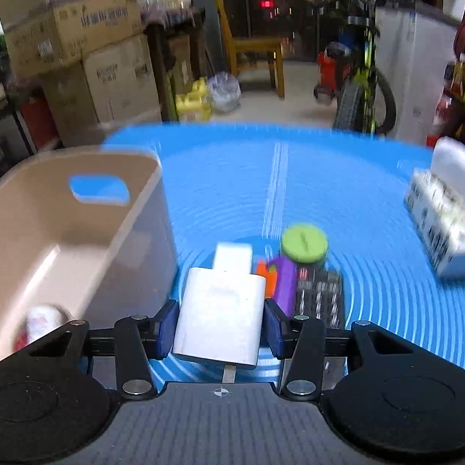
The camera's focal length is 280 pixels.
Suppose a person claims the white square plastic charger block located at x=219, y=325 is closer to the lens than the clutter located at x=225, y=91. Is that person right or wrong? Return JSON. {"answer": "right"}
Ranked by vertical place in the image, with rank 1 nearest the top edge, which of the white square plastic charger block located at x=219, y=325 or the clutter has the lower-numbered rank? Return JSON. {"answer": "the clutter"}
Want the beige plastic basket located at x=119, y=241 farther from the image centre? Push it from which side, right or left? Return JSON. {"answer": "right"}
